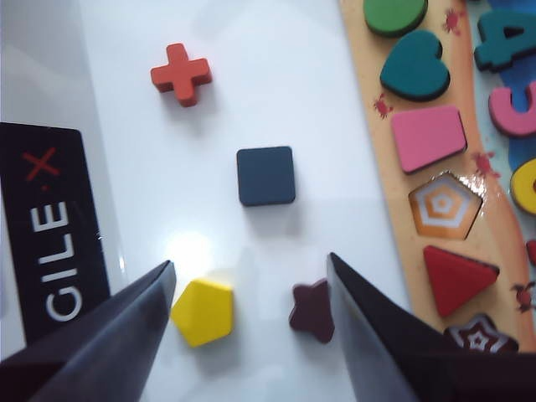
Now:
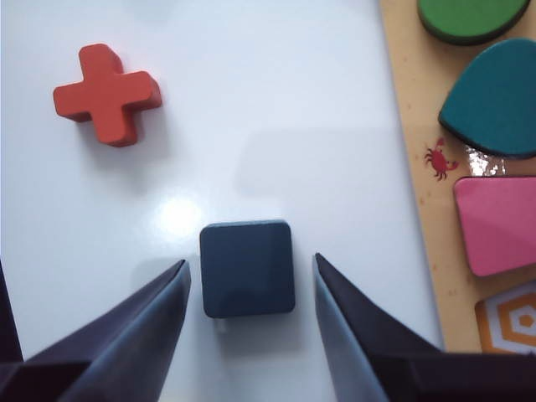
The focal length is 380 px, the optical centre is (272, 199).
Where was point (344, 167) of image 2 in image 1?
[325, 116]
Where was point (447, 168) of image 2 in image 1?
[387, 111]
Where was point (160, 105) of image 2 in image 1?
[211, 81]
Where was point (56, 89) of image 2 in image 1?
[152, 69]
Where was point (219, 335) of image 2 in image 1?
[247, 223]
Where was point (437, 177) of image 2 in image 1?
[381, 117]
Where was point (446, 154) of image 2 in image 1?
[386, 102]
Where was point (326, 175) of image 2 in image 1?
[314, 121]
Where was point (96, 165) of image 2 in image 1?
[171, 118]
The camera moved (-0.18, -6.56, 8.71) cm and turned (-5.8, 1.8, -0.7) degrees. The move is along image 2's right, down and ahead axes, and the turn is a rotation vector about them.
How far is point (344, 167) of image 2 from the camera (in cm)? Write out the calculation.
Same point in image 1: (325, 116)
Lens distortion: small
Without the rotation = (325, 116) rotated by (5.8, -1.8, 0.7) degrees = (315, 76)
Disparity in y = 76 - 167 = -91 px
Pixels from centre = 76 - 199 = -123 px
Depth = (focal length × move down - pixels from centre × move ahead) / disparity = (380 × (-6.56) - (-123) × 8.71) / (-91) = (-2492.8 - (-1071.33)) / (-91) = -1421.47 / (-91) = 15.6 cm
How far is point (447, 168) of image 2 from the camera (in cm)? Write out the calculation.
Same point in image 1: (387, 111)
Lens distortion: small
Without the rotation = (387, 111) rotated by (5.8, -1.8, 0.7) degrees = (379, 72)
Disparity in y = 72 - 168 = -96 px
Pixels from centre = 72 - 199 = -127 px
Depth = (focal length × move down - pixels from centre × move ahead) / disparity = (380 × (-6.56) - (-127) × 8.71) / (-96) = (-2492.8 - (-1106.17)) / (-96) = -1386.63 / (-96) = 14.4 cm
